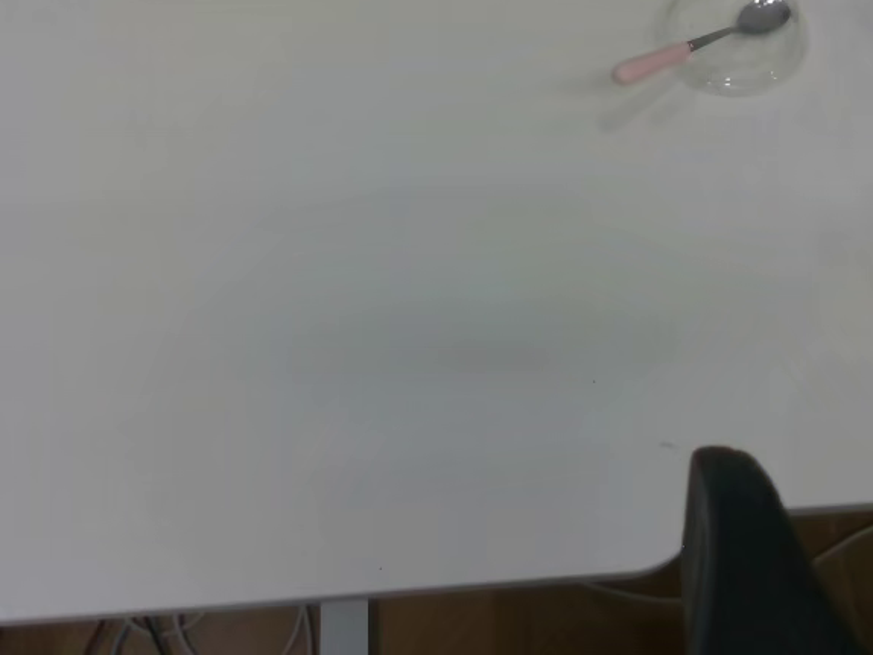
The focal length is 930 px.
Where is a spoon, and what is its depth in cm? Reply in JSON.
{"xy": [765, 15], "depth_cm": 58.4}
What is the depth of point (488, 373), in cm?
49.3
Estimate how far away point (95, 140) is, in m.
0.561
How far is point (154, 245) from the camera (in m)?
0.530
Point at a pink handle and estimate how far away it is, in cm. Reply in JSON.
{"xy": [644, 66], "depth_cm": 56.9}
